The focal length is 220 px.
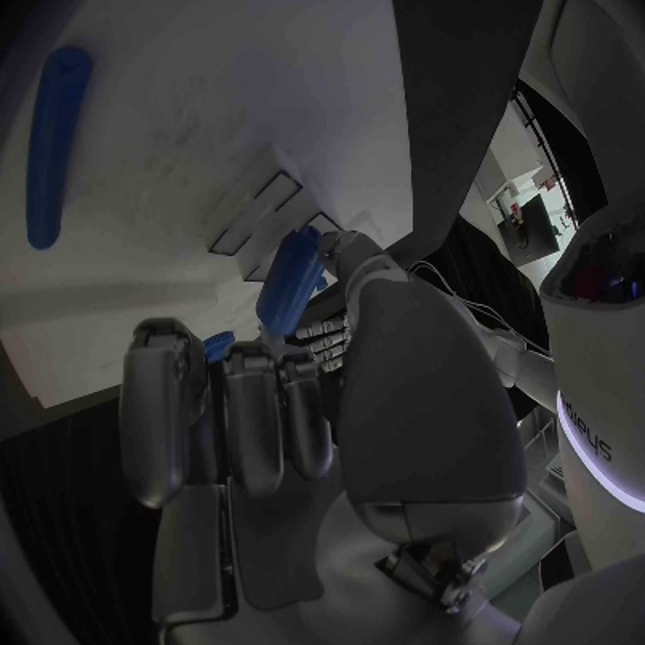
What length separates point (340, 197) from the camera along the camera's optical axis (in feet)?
0.478

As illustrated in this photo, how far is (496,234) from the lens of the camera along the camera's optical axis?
1.130 metres

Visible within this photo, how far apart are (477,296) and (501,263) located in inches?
10.34

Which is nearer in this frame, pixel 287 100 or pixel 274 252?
pixel 287 100

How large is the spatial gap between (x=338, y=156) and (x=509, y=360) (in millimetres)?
581

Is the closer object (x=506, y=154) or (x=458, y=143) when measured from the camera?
(x=458, y=143)

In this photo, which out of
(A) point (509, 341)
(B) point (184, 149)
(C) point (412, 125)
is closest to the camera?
(B) point (184, 149)

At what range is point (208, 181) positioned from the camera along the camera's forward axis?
0.082 m

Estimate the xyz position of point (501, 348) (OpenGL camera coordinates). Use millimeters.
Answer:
(462, -54, -436)

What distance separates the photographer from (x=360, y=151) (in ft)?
0.362

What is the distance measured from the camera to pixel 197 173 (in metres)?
0.075

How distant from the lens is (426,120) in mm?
104

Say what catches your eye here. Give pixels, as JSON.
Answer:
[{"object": "blue block", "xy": [290, 279]}]

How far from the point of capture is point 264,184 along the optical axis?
0.086 m

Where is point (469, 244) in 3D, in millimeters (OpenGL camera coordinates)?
(947, 411, -1156)

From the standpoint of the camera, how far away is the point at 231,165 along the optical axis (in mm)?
82

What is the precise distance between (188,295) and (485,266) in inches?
61.25

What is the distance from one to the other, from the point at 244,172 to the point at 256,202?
1.4cm
